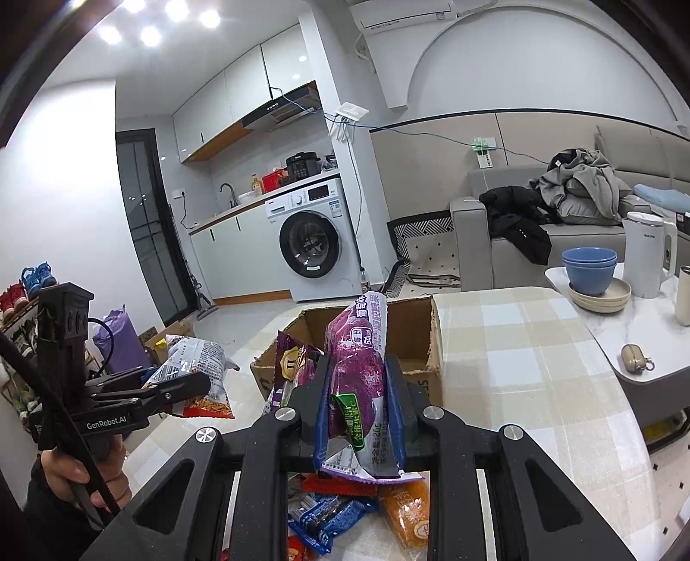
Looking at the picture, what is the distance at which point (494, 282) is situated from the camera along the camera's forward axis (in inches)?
57.17

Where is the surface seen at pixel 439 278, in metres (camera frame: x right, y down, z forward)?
(0.674, -0.173, 2.106)

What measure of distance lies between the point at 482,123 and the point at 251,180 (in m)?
2.54

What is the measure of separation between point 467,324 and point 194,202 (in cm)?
345.7

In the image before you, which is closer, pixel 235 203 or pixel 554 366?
pixel 554 366

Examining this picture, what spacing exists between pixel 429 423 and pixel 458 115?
2.62 metres

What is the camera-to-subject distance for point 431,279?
6.939 ft

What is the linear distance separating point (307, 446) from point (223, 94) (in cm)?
352.5

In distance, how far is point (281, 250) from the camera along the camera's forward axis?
221.9 centimetres

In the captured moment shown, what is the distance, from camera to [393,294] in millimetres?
2030

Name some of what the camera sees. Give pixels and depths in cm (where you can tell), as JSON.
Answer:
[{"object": "white kettle", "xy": [644, 255]}, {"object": "purple snack bag", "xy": [357, 358], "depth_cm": 11.1}, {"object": "small pouch", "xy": [634, 358]}, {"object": "grey bag", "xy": [194, 367]}, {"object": "blue wrapper", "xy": [332, 518], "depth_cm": 17.9}, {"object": "orange pack", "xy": [405, 508], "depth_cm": 17.1}]

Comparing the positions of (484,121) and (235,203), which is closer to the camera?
(484,121)

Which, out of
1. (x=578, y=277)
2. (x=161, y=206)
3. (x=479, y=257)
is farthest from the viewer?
(x=161, y=206)

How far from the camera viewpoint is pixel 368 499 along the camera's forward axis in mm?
200

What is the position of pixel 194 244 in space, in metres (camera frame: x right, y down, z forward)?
(-1.987, -0.672, 2.740)

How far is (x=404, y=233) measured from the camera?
242.5 cm

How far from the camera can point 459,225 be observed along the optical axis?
4.589 ft

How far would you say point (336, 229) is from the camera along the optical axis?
2.12 metres
